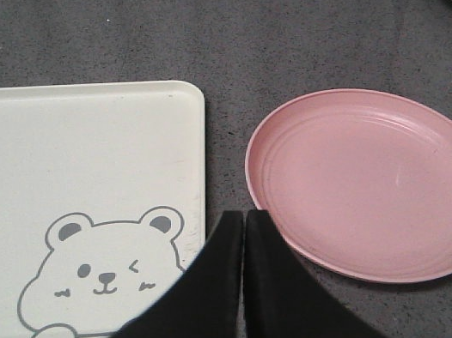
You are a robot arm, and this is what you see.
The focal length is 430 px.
> need to line up on the bear drawing, how much each way
In inches, please.
You'd go 4.0 inches to the left and 5.1 inches down.
> How far is the tray at pixel (x=88, y=190) from the end of the gripper fingers? In inches, please.
10.8 inches.
> Measured only along the gripper's pointing direction, how far away from the fingertips is the bear drawing? In inches, please.
Roughly 6.0 inches ahead of the tips.
